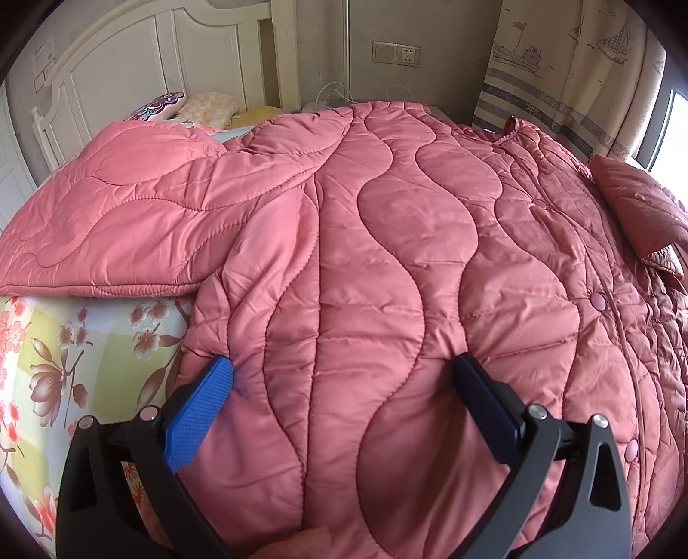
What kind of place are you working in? I'm in what looks like a bedroom, over a bed with a floral sheet.
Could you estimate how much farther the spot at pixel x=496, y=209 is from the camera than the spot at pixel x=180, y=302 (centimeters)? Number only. 2.5
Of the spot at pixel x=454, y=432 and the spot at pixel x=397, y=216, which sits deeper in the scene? spot at pixel x=397, y=216
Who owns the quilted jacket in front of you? I can't tell from the photo.
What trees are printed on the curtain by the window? The curtain shows boats, not trees.
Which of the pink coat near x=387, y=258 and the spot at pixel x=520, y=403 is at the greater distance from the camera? pink coat near x=387, y=258
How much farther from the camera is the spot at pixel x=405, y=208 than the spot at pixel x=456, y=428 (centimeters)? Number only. 6.8
